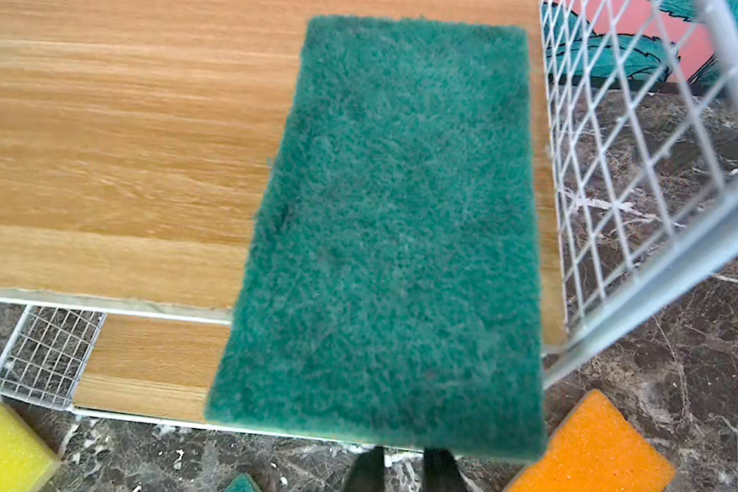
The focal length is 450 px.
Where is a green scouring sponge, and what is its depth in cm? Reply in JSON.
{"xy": [387, 233], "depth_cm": 10.4}
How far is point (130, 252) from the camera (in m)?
0.130
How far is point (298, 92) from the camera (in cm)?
12.7
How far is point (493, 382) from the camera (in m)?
0.087
